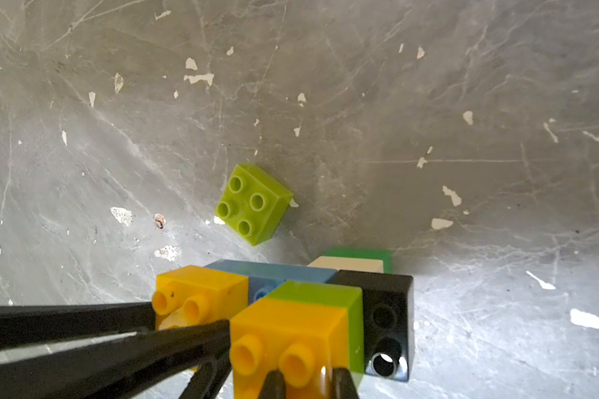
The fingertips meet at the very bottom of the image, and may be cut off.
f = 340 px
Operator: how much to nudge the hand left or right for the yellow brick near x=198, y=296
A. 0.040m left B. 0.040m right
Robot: A
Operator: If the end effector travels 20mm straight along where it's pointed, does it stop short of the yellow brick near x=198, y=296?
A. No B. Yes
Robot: B
